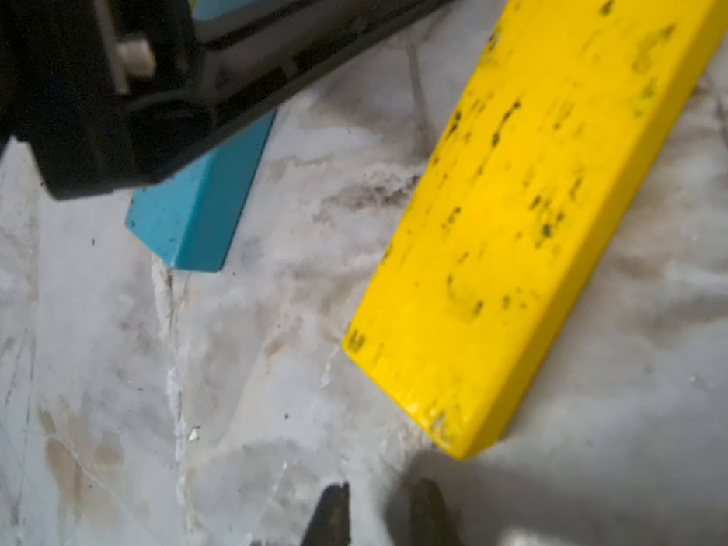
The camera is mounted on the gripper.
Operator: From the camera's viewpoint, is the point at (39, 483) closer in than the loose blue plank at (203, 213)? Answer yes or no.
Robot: No
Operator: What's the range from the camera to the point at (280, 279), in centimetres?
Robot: 13.0 cm
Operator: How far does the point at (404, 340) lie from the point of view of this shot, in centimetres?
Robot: 9.0 cm
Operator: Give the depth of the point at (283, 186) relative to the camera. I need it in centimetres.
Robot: 13.2 cm
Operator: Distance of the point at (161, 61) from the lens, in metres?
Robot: 0.082 m
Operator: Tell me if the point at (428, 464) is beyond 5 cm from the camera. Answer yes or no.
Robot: Yes
